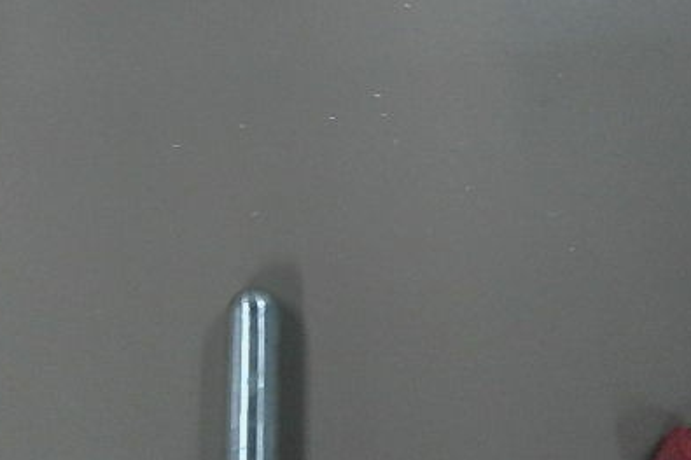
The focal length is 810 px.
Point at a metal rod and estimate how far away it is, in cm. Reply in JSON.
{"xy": [254, 313], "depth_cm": 35.1}
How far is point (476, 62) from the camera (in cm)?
40.4
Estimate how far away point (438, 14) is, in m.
0.407
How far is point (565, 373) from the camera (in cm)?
37.8
